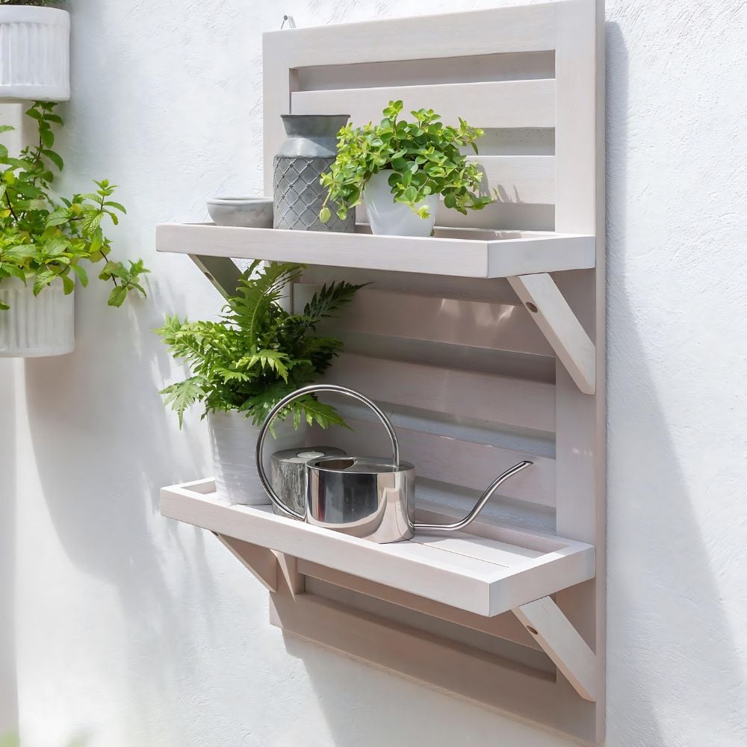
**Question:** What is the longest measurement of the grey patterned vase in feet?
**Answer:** 0.5 ft

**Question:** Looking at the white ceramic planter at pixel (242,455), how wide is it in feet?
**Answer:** 0.4 ft

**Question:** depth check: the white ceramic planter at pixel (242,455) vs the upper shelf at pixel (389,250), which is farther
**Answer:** the white ceramic planter

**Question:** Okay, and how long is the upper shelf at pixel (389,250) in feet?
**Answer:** 1.8 ft

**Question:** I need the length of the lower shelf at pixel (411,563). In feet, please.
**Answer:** 1.8 ft

